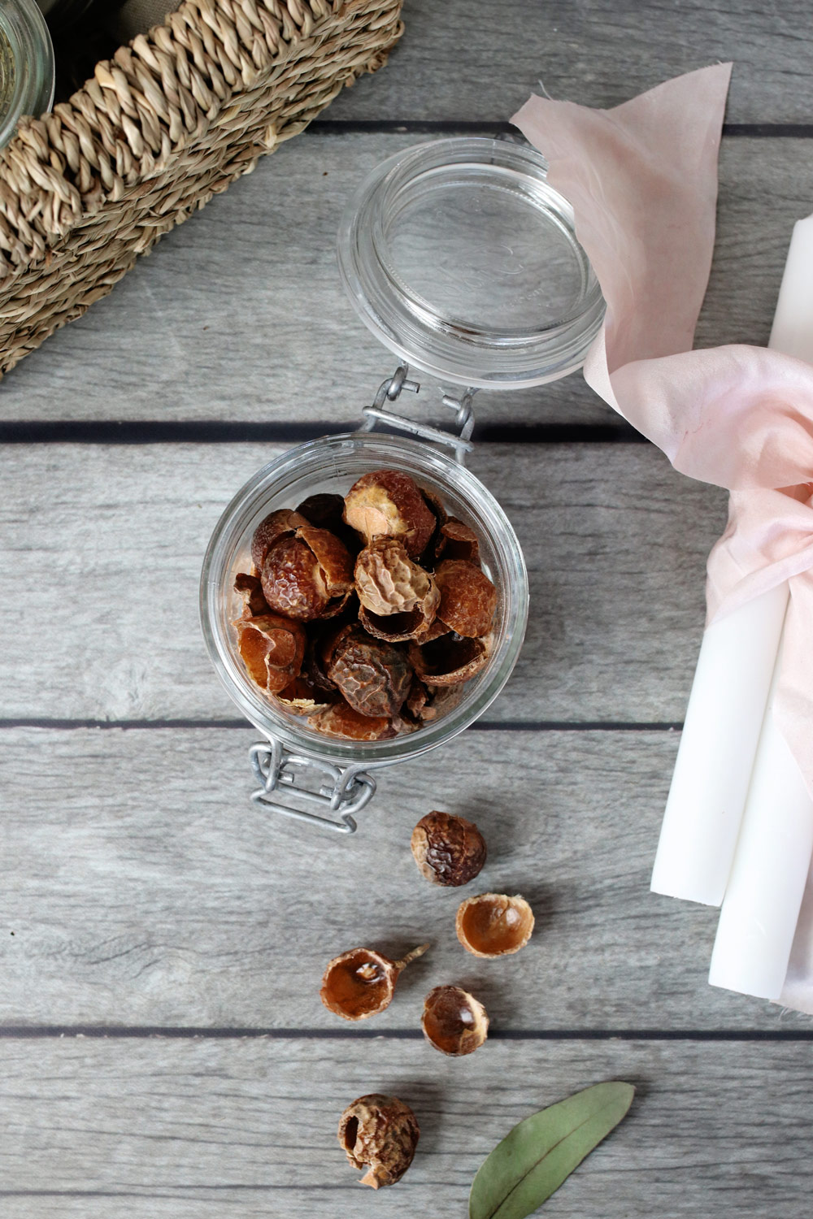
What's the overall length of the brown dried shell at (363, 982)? 0.036 metres.
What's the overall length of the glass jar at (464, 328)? 0.204 metres.
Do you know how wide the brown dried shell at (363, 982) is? 0.020 metres.
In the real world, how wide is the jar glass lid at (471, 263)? 0.086 metres.
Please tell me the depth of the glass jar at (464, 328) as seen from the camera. 0.395 metres.
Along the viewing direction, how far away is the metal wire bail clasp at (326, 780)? 0.418 metres.
